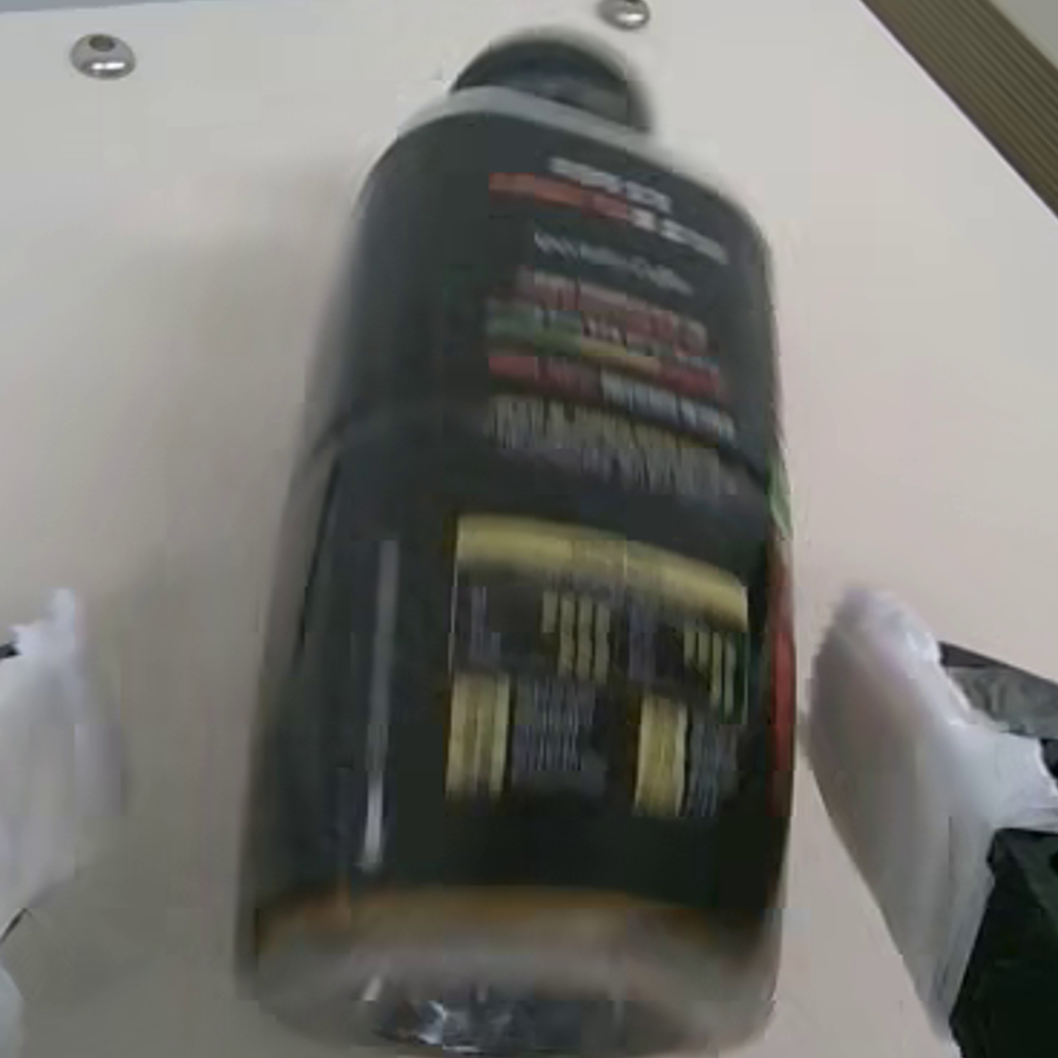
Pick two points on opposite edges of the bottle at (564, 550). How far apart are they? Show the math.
True size ≈ 5.4 cm
Edge pixels: (283, 529), (787, 567)
Size in pixels = √((787 - 283)² + (567 - 529)²) = 505 px
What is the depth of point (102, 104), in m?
0.24
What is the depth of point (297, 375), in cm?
21.3
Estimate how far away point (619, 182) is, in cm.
13.9
